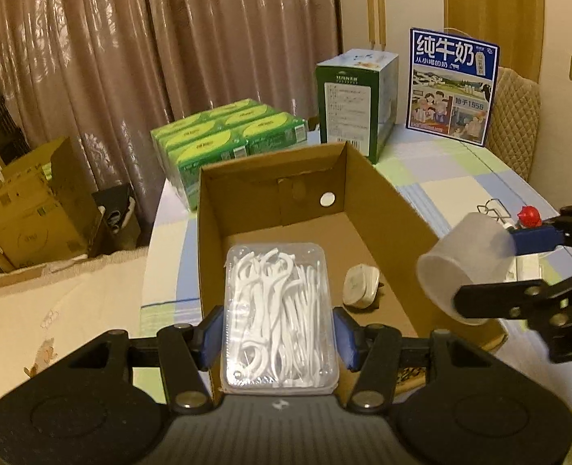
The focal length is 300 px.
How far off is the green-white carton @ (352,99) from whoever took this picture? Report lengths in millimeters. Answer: 543 mm
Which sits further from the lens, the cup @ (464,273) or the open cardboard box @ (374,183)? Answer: The open cardboard box
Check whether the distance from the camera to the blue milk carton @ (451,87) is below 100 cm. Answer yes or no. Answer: Yes
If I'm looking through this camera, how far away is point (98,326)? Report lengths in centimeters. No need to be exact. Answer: 67 cm
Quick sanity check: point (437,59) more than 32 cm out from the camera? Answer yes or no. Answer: Yes
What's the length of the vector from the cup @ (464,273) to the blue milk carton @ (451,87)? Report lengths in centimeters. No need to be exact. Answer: 69 cm
